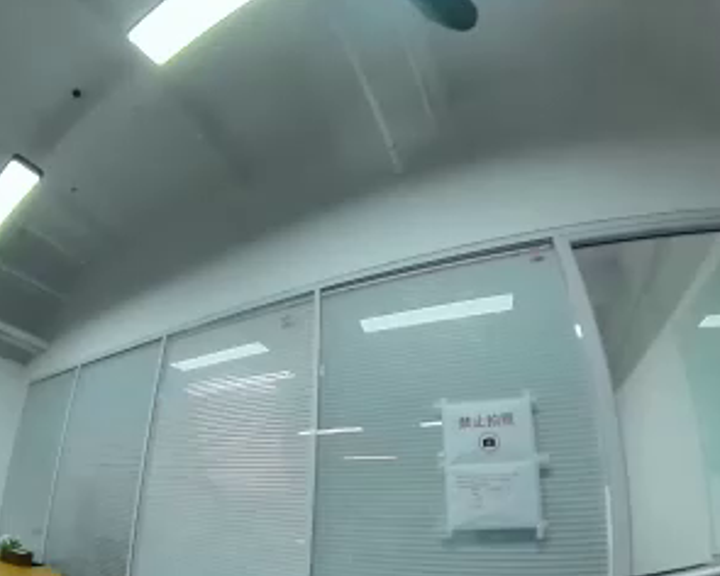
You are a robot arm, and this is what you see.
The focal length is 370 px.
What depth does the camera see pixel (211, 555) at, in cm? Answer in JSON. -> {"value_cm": 129.4}
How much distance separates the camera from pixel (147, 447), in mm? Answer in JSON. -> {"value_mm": 1770}
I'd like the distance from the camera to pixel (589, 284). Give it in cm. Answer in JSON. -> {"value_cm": 151.7}
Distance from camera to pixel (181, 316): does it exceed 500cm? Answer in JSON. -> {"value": false}
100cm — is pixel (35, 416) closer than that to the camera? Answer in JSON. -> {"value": false}
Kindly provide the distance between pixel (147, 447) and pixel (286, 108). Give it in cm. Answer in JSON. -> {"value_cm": 236.3}
